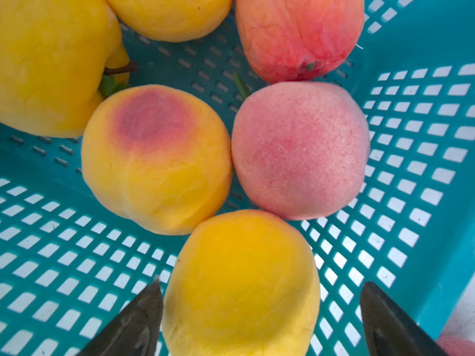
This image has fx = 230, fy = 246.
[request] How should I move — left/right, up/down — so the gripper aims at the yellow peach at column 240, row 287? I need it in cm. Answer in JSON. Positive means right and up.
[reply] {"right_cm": -0.6, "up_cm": 0.4}
